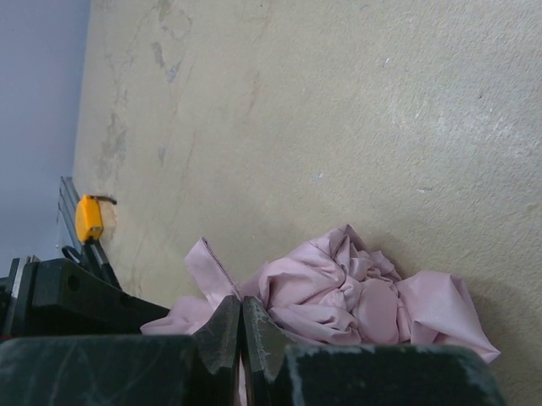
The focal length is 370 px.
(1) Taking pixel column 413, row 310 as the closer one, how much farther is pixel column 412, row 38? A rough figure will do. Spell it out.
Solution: two centimetres
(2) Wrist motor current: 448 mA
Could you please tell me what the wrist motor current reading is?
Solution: 448 mA
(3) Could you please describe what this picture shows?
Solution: Dark gripper jaws are at a bunched-up piece of pale pink fabric on a beige surface, with a small orange-yellow object off to the left.
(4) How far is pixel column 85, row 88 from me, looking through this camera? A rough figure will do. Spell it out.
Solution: fifty-four centimetres
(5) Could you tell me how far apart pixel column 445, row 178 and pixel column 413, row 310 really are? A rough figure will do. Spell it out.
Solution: five centimetres
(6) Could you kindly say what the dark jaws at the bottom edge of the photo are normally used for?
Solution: Gripping and holding objects
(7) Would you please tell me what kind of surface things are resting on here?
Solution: They are on a flat beige surface with some scuffs and stains.
